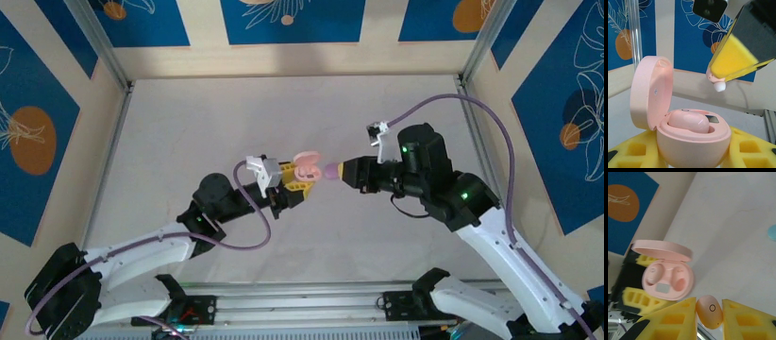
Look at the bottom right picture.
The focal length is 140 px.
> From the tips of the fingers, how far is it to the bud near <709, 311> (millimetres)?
about 12 mm
